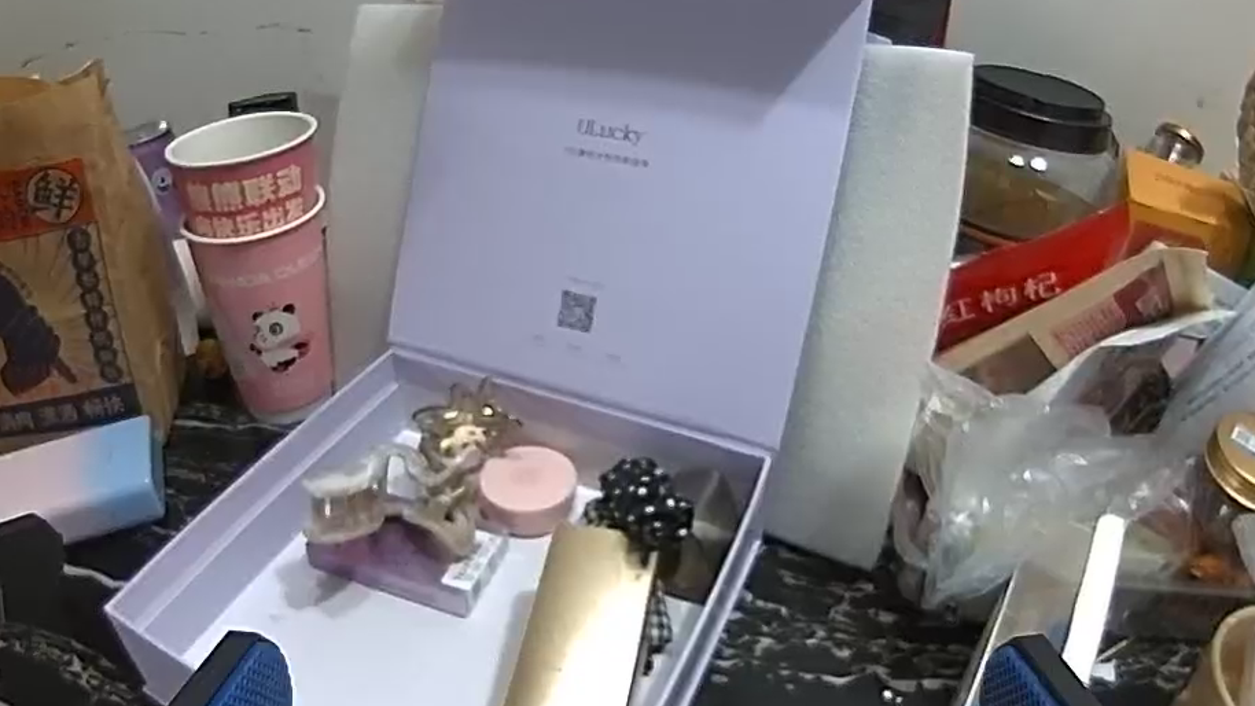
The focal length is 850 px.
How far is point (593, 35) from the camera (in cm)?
39.4
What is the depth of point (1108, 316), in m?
0.336
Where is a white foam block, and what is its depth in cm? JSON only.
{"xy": [871, 337], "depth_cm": 37.2}
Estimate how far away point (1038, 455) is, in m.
0.312
